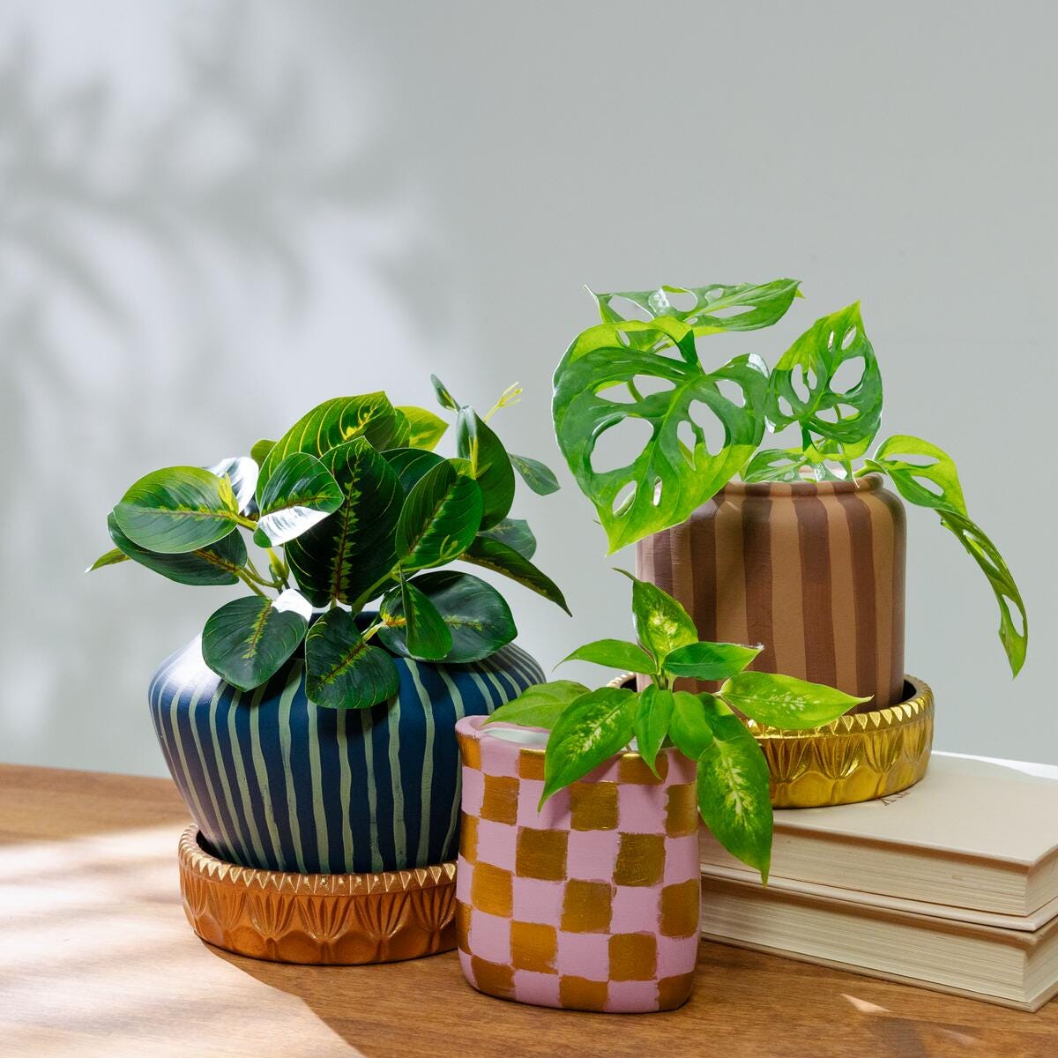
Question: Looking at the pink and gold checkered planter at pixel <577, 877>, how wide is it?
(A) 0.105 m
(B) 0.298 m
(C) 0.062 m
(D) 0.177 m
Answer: A

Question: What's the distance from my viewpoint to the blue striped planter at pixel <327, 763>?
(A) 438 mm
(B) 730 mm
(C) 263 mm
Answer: B

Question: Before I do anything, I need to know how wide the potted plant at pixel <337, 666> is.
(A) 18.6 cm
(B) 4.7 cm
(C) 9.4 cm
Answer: A

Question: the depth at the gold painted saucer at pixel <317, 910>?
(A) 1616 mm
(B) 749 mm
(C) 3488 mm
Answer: B

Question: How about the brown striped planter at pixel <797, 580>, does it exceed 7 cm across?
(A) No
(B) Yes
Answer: B

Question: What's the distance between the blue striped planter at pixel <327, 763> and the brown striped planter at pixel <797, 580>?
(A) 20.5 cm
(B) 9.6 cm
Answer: A

